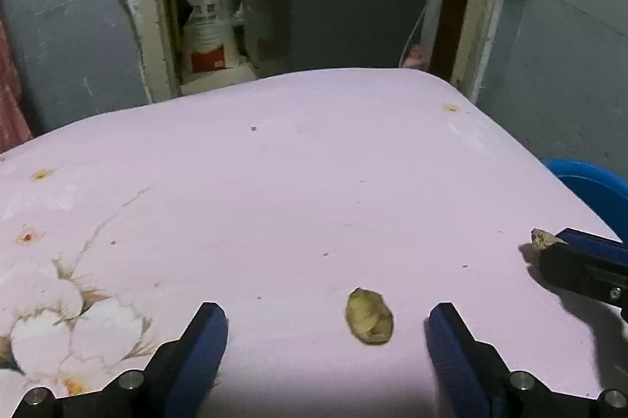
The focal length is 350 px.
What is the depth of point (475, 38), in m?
0.73
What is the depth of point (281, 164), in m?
0.18
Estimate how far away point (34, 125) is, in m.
0.45
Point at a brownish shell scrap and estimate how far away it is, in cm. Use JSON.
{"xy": [369, 316], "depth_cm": 12.3}
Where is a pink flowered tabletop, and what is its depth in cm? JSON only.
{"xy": [264, 187], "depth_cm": 17.3}
